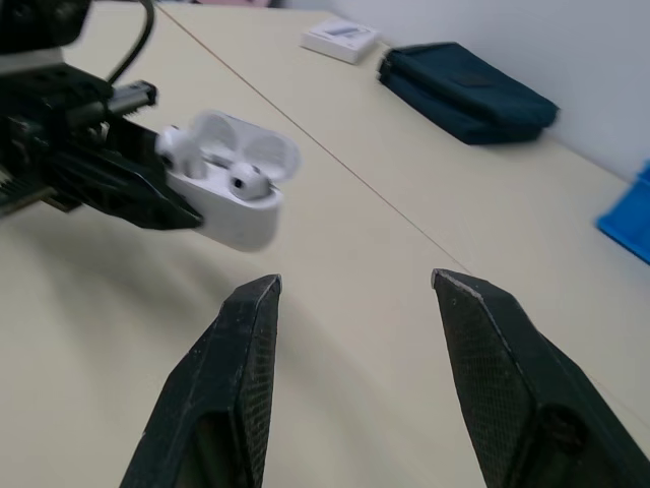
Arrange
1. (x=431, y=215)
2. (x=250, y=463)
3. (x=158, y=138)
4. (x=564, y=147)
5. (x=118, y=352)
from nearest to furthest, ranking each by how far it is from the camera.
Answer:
1. (x=250, y=463)
2. (x=158, y=138)
3. (x=118, y=352)
4. (x=431, y=215)
5. (x=564, y=147)

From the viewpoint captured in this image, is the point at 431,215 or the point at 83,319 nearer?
the point at 83,319

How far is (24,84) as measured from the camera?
0.155 m

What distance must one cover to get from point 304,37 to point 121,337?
0.590 meters

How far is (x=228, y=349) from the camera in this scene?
67 millimetres

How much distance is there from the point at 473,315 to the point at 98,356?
20.1 cm

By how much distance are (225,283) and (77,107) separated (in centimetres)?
13.2

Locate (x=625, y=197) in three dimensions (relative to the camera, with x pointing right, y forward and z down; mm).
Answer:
(328, 427, -53)

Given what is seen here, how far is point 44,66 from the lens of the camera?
0.547 ft

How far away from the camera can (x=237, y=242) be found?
16.5 cm

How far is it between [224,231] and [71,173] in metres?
0.065

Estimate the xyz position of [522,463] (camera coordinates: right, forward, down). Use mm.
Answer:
(31, 62, 35)

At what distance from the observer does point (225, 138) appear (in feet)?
0.539

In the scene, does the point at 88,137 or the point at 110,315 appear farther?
the point at 110,315

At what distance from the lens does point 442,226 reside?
378 millimetres

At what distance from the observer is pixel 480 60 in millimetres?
618

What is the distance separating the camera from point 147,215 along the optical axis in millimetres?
158

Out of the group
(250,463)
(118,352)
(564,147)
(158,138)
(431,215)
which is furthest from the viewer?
(564,147)

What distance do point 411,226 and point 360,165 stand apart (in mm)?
98

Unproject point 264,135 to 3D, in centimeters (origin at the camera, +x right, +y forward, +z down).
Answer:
(-2.5, 16.1, -4.5)

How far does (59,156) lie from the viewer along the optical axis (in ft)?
0.524

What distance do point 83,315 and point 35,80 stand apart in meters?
0.124

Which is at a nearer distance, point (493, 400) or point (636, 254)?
point (493, 400)
